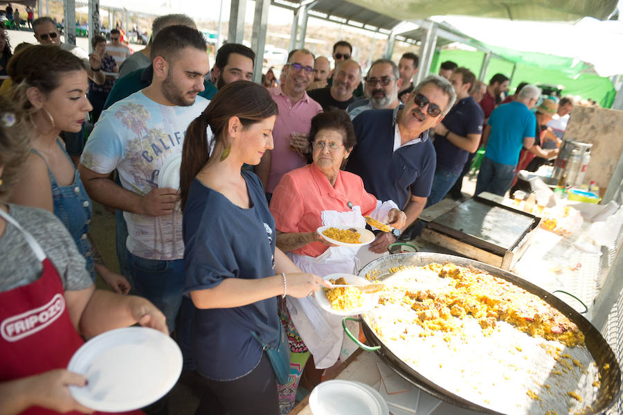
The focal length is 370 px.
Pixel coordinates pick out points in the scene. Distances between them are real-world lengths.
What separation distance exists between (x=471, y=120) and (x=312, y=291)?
381cm

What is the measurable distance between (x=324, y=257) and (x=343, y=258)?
0.12 metres

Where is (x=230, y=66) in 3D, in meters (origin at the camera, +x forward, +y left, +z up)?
(2.97, 0.65, 1.12)

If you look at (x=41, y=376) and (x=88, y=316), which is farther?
(x=88, y=316)

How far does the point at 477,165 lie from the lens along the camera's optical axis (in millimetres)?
9133

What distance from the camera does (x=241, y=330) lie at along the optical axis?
1.49 meters

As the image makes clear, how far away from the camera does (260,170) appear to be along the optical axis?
10.1 feet

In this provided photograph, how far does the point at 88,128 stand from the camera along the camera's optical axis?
15.4 ft

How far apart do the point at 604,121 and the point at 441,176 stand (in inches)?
82.0

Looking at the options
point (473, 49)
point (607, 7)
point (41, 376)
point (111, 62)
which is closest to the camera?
point (41, 376)

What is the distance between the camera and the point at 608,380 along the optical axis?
1436mm

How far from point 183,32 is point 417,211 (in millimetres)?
1912

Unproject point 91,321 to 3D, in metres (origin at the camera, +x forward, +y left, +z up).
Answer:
(1.14, 0.67, -0.35)

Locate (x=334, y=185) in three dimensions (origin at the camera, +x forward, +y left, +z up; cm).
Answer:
(218, -13, 13)

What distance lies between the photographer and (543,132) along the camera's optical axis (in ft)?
21.6

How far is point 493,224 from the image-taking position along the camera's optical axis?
2893 mm

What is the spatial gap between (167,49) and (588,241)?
11.6 feet

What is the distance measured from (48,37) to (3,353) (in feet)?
17.9

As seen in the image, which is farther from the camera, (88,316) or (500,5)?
(500,5)

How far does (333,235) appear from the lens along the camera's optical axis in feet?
5.89

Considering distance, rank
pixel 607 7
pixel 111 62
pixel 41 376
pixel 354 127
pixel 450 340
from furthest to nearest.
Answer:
pixel 111 62
pixel 607 7
pixel 354 127
pixel 450 340
pixel 41 376

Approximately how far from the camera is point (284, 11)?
730 cm

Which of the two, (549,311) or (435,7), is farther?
(435,7)
